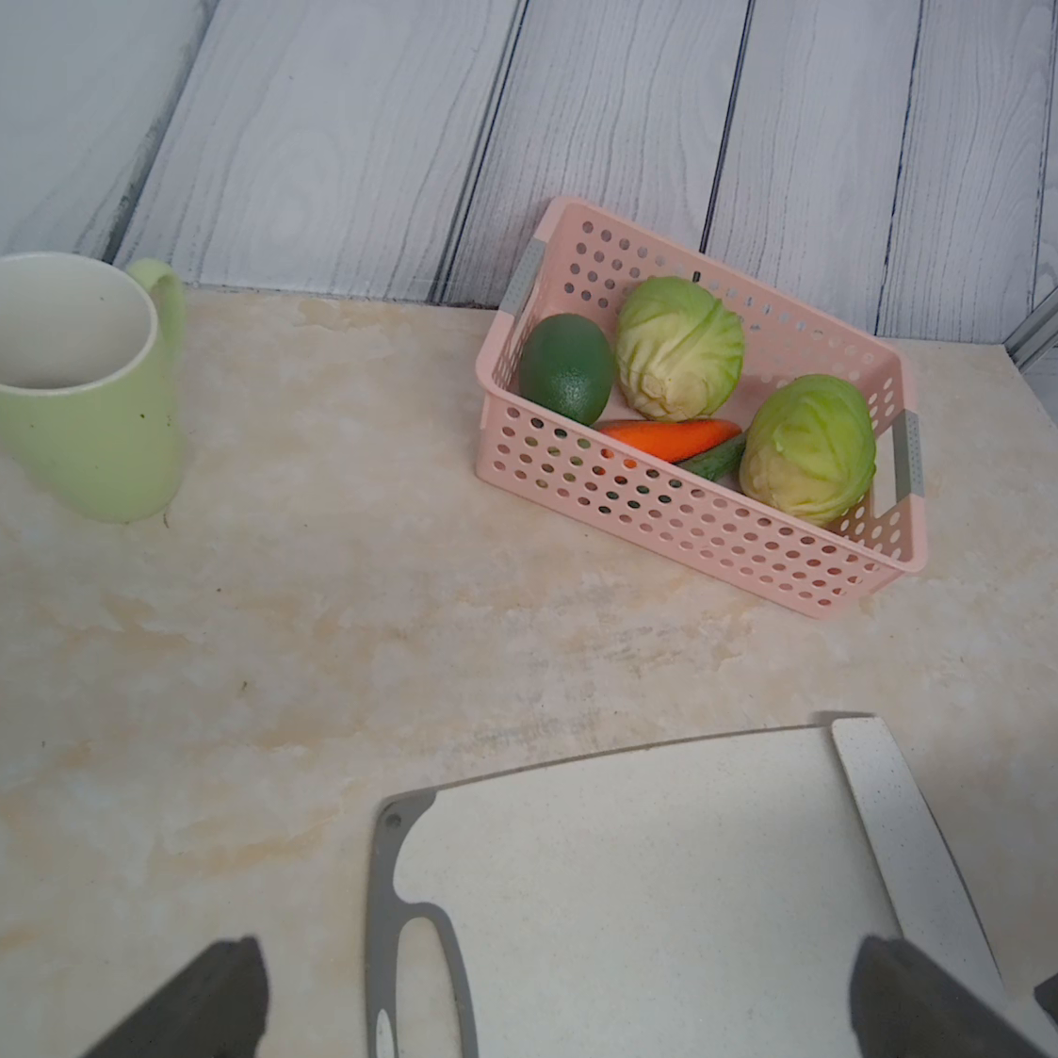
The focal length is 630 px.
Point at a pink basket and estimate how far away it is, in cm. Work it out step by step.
Pixel: (591, 256)
Opposite edges: (659, 553), (775, 291)
Size in the image = √((775 − 659)² + (553 − 291)²) = 287 px
True size ≈ 20.6 cm
Distance = focal length × true size ÷ size in the image = 630 × 20.6 ÷ 287 = 45.2 cm
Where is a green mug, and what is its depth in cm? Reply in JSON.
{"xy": [57, 335], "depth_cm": 29.8}
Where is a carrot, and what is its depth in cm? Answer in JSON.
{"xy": [691, 433], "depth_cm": 45.4}
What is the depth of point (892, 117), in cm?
47.8
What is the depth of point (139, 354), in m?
0.272
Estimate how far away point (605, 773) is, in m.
0.347
